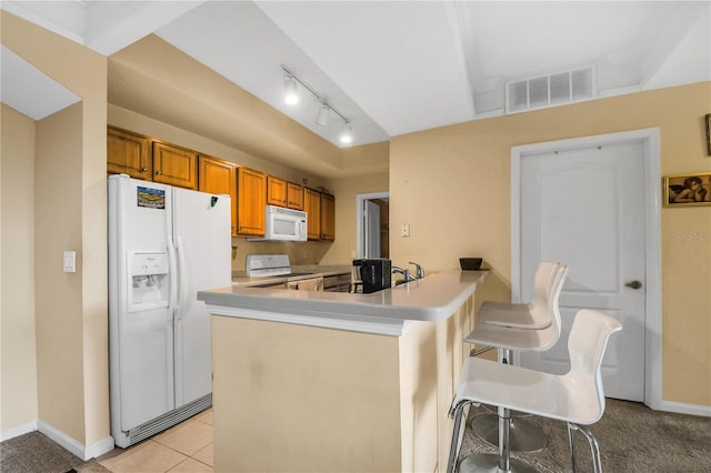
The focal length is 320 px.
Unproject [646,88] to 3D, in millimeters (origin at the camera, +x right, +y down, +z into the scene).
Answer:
(2174, -1110, 2432)

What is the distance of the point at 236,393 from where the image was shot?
1.34m

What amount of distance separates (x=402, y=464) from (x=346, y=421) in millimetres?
220

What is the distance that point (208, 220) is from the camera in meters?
2.52

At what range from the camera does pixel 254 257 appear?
388cm

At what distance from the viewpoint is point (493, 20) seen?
2.06 meters

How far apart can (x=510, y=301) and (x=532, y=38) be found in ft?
6.63

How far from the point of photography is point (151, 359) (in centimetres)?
213

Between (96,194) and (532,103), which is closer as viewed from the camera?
(96,194)

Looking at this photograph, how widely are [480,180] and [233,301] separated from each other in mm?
2453

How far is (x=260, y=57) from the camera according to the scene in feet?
7.75

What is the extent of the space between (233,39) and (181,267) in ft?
5.22

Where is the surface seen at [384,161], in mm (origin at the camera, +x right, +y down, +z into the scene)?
(382, -974, 4219)

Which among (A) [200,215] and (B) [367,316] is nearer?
(B) [367,316]

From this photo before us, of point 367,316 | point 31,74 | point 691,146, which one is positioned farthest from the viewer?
point 691,146

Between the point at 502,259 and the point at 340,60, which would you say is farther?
the point at 502,259

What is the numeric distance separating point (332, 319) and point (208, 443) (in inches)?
63.3

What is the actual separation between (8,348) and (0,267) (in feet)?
1.73

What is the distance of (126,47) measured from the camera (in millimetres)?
1998

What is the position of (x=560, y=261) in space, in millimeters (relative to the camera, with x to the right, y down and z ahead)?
(1738, 212, 2756)

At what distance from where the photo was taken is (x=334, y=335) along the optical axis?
1142 mm

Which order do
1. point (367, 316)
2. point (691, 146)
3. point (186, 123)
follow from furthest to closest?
1. point (186, 123)
2. point (691, 146)
3. point (367, 316)

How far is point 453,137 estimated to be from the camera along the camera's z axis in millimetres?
3076
